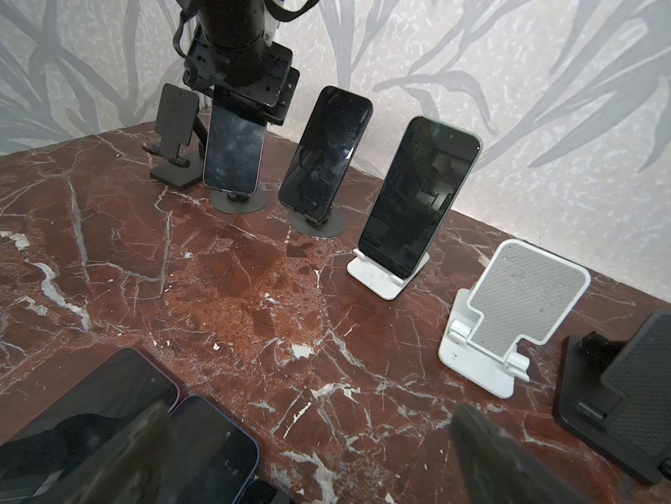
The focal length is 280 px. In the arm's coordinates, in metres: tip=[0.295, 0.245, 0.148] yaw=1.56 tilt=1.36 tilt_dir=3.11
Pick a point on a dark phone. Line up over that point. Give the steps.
Dark phone: at (233, 148)
Going straight down, the gripper lands: below the image
Error right in the image: about -0.096 m
Error up in the image: about 0.320 m
Image right, in the arm's axes = (cos(yaw), sin(yaw)) = (cos(1.56), sin(1.56)) = (0.011, 1.000)
Image up, in the arm's axes = (-sin(yaw), cos(yaw)) = (-1.000, 0.011)
Move = error right * image right + error up * image up = -0.096 * (0.011, 1.000) + 0.320 * (-1.000, 0.011) = (-0.321, -0.092) m
Target = tip + move = (0.295, 0.245) + (-0.321, -0.092) = (-0.026, 0.153) m
Distance to move = sqrt((-0.321)^2 + (-0.092)^2) = 0.334 m
Lined up before moving (within 0.02 m)? 0.334 >= 0.02, so no
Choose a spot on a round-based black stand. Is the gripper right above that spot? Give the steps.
Round-based black stand: at (237, 204)
Going straight down, the gripper lands: below the image
Error right in the image: about -0.098 m
Error up in the image: about 0.328 m
Image right, in the arm's axes = (cos(yaw), sin(yaw)) = (cos(1.56), sin(1.56)) = (0.011, 1.000)
Image up, in the arm's axes = (-sin(yaw), cos(yaw)) = (-1.000, 0.011)
Move = error right * image right + error up * image up = -0.098 * (0.011, 1.000) + 0.328 * (-1.000, 0.011) = (-0.329, -0.094) m
Target = tip + move = (0.295, 0.245) + (-0.329, -0.094) = (-0.034, 0.151) m
Distance to move = sqrt((-0.329)^2 + (-0.094)^2) = 0.342 m
Lined up (within 0.02 m)? 0.342 >= 0.02, so no
